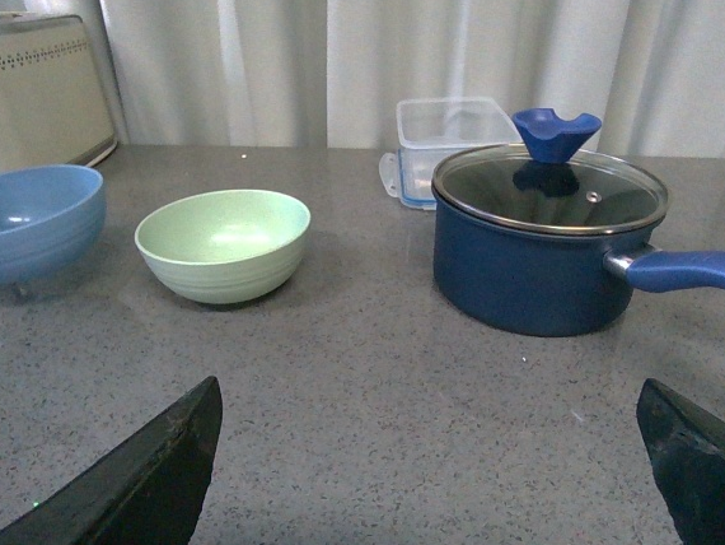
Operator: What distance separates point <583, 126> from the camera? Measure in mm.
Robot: Approximately 344 millimetres
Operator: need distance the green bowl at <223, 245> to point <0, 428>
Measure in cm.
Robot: Approximately 21.4 centimetres
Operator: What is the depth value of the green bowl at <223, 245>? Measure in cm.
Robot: Approximately 45.8 centimetres
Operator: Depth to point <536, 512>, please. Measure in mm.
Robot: Approximately 242 millimetres
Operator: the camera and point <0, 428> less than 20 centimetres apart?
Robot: No
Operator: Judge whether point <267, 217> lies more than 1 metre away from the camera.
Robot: No
